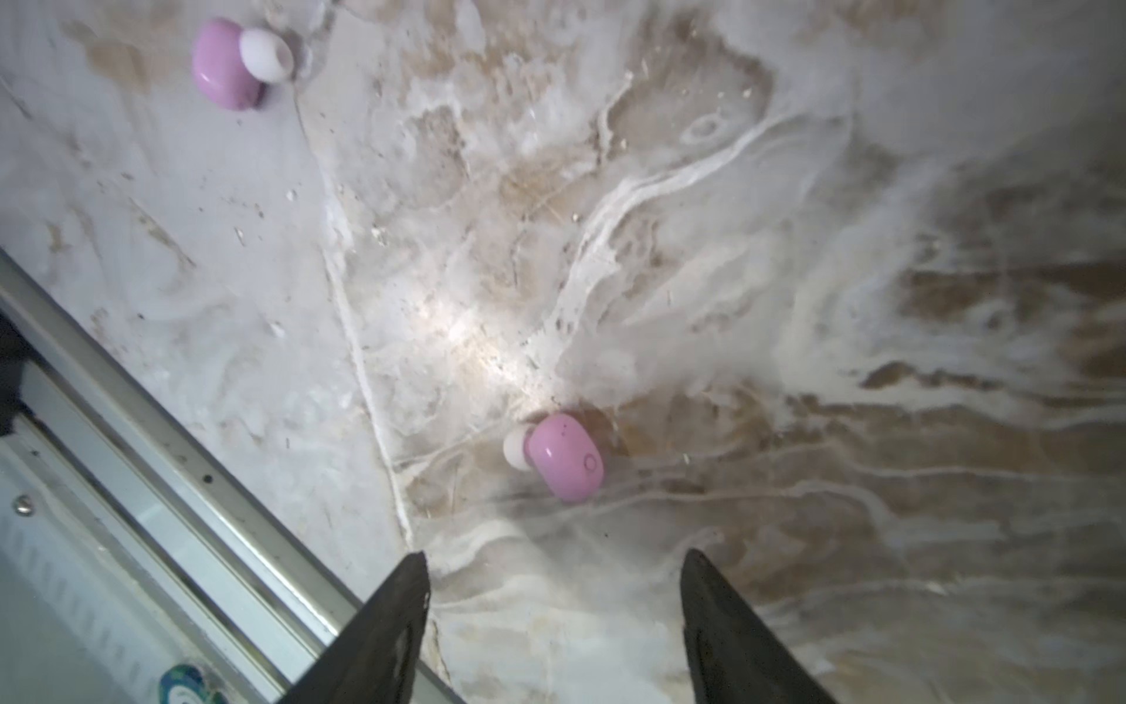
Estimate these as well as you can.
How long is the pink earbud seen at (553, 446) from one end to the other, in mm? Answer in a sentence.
The longest visible dimension of the pink earbud seen at (553, 446) is 27 mm.
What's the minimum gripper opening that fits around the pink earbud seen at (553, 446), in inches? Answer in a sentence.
For the pink earbud seen at (553, 446), the width is 0.6 in.
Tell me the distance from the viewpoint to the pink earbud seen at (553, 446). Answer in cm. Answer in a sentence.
The pink earbud seen at (553, 446) is at a depth of 10.0 cm.
